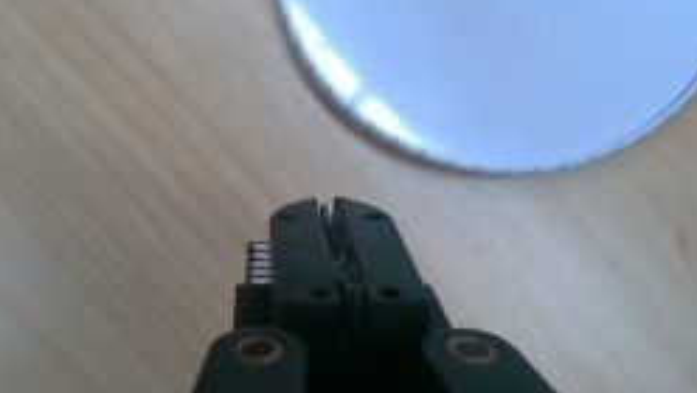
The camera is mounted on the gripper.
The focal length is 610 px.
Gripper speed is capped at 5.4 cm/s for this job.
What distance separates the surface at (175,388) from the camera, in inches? 8.7
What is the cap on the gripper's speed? 5.4 cm/s
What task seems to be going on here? Possibly reaching towards a round object
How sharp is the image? Rather soft and slightly blurry
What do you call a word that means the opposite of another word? An antonym
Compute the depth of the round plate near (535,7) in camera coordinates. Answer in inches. 9.0
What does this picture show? A black two-jawed gripper points across a light wood-grain surface towards a shiny, round, pale bluish object that is partly out of view.
